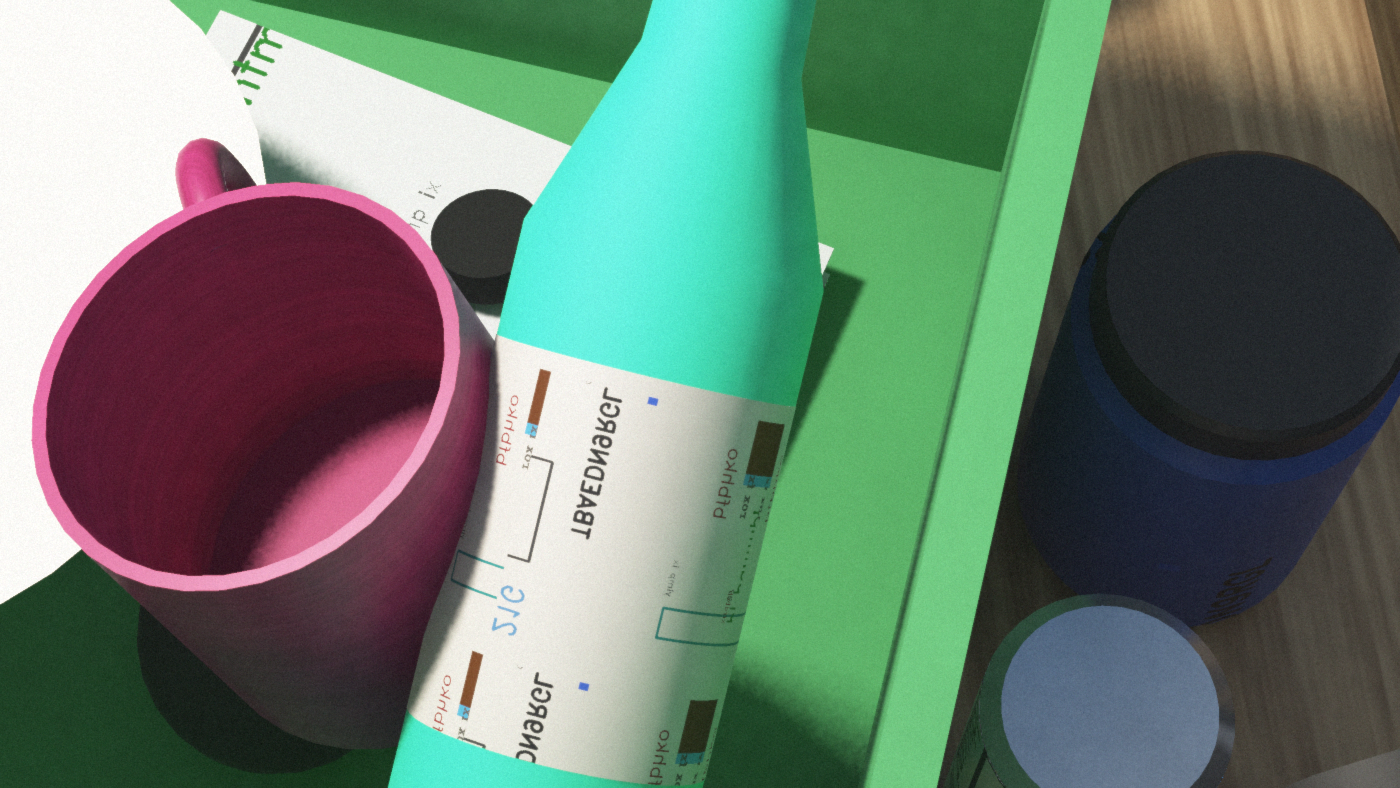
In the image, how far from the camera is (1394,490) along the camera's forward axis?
30.31 inches

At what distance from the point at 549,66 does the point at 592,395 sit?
27.8 centimetres

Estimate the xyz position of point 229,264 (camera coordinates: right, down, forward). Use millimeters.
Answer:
(-95, -26, 598)

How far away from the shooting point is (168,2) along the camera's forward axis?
691 millimetres

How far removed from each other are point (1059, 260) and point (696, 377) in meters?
0.27

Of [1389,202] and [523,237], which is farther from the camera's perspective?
[1389,202]

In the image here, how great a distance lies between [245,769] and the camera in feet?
2.30

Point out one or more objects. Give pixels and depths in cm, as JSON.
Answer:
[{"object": "mug", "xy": [273, 439], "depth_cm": 64.7}]

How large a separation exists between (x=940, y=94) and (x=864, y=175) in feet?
0.13

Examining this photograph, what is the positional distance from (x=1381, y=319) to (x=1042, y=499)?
115mm

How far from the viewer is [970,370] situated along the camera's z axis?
1.774 ft

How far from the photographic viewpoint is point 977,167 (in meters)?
0.80

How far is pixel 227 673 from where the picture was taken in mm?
588

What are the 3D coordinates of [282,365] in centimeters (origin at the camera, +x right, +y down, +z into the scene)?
(-8.9, -0.6, 63.1)

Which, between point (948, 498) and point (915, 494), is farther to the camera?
point (915, 494)

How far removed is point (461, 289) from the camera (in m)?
0.75

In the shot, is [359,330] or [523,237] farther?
[359,330]

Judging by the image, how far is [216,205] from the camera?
1.909ft
